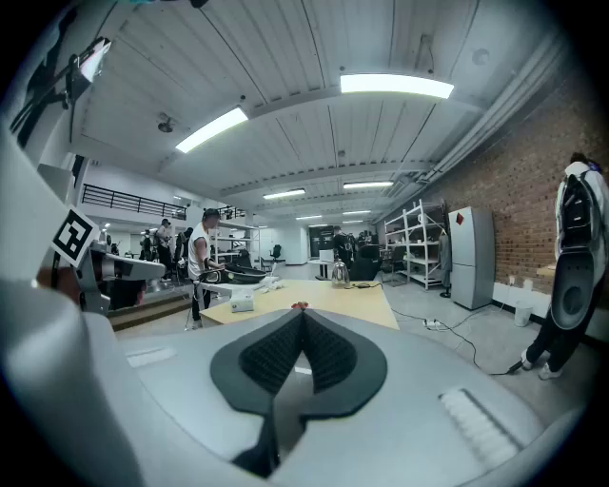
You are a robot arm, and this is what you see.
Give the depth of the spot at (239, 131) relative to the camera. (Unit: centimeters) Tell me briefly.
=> The spot at (239, 131) is at a depth of 178.4 centimeters.
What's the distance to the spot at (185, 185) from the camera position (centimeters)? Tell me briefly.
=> In this image, the depth of the spot at (185, 185) is roughly 290.2 centimeters.
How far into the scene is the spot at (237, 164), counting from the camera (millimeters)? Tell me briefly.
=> Along the camera's viewing axis, the spot at (237, 164) is 2658 millimeters out.
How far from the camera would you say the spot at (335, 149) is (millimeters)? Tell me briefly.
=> The spot at (335, 149) has a depth from the camera of 2413 millimeters.
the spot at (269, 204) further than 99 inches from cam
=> Yes.
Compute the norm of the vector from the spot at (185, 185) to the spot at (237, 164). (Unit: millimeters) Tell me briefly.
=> From the spot at (185, 185) to the spot at (237, 164) it is 1654 millimeters.
